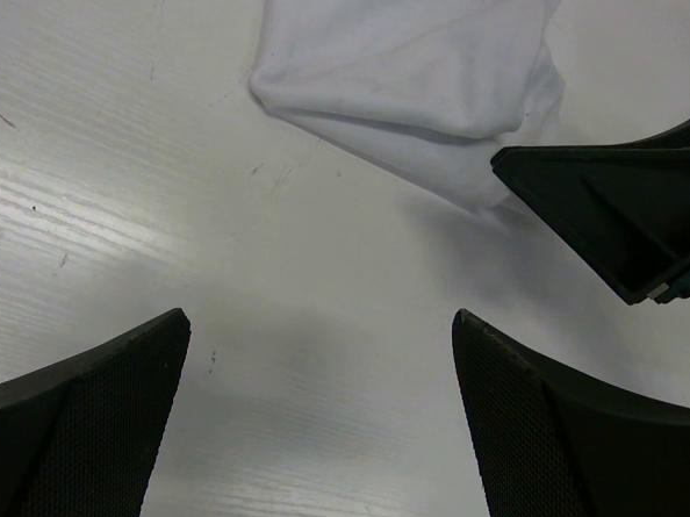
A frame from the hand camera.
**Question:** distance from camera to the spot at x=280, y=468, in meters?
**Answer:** The spot at x=280, y=468 lies at roughly 0.249 m from the camera.

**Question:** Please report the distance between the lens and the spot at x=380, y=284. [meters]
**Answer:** The range from the camera to the spot at x=380, y=284 is 0.280 m.

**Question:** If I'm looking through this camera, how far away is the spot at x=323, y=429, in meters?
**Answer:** The spot at x=323, y=429 sits 0.261 m from the camera.

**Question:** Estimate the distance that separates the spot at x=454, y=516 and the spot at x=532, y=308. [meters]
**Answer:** From the spot at x=454, y=516 to the spot at x=532, y=308 it is 0.154 m.

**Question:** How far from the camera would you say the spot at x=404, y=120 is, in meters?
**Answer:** The spot at x=404, y=120 has a depth from the camera of 0.251 m.

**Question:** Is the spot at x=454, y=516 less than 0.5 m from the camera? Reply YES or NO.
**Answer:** YES.

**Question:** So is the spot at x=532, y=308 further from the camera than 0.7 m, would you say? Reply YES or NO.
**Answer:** NO.

